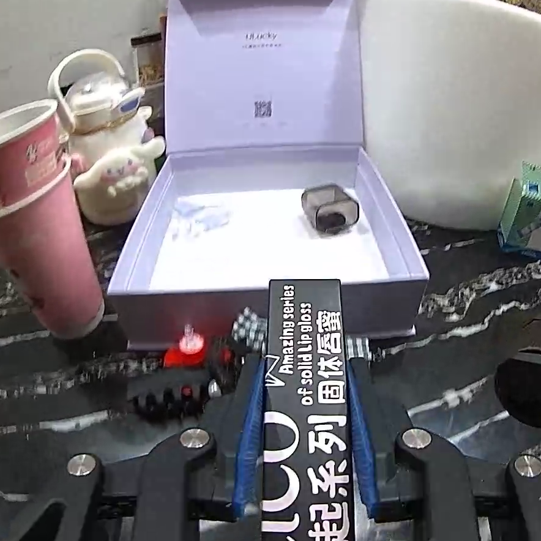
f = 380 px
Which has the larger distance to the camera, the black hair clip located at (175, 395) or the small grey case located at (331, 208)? The small grey case.
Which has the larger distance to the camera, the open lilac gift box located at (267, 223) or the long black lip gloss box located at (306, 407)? The open lilac gift box.
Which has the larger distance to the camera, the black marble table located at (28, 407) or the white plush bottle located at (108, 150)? The white plush bottle.
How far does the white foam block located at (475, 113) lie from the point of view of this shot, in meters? Around 0.311m.
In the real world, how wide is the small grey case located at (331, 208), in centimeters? Around 5.3cm.
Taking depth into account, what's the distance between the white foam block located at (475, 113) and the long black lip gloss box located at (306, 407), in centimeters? Around 32.5cm.
